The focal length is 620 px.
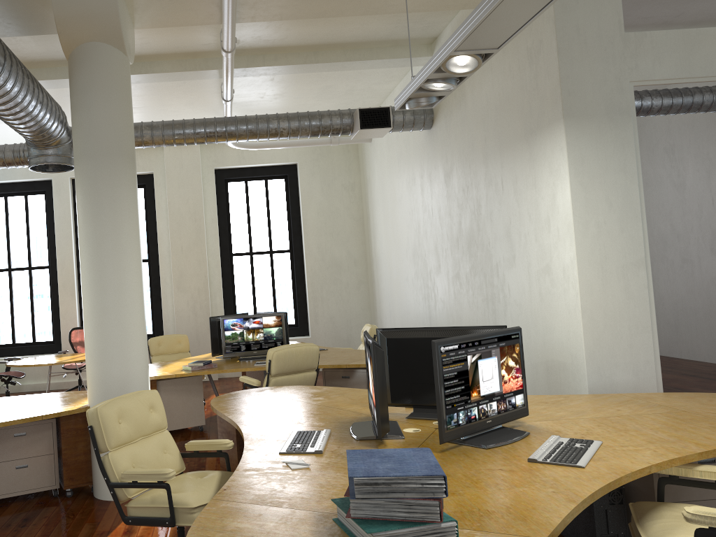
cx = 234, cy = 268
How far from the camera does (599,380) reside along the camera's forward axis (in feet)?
15.6

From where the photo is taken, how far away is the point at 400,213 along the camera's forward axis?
9338 millimetres

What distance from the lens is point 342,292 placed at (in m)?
11.7

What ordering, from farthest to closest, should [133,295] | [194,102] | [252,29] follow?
[194,102] > [252,29] > [133,295]

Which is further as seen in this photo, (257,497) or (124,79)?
(124,79)

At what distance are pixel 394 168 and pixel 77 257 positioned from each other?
6069mm

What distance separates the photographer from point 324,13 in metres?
5.81

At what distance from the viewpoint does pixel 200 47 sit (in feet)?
23.6

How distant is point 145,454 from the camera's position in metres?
3.66

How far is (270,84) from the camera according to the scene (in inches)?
340

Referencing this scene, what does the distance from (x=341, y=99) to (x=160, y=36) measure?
3728mm

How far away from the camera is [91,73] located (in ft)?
16.6

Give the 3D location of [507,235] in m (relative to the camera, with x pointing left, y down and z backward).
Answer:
(-2.60, -0.32, -5.89)

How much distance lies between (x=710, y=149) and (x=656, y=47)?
19.2 ft

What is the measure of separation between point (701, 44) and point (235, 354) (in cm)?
539

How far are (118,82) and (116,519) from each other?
342cm

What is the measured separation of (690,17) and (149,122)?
256 inches

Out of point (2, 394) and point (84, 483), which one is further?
point (2, 394)

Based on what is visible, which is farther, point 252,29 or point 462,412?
point 252,29

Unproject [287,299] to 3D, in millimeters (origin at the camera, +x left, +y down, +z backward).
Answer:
(-1707, 991, -19746)

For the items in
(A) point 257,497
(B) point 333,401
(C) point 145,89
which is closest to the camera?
(A) point 257,497

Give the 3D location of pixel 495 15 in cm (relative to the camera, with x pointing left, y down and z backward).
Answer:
(-131, -127, -310)

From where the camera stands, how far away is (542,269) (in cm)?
529
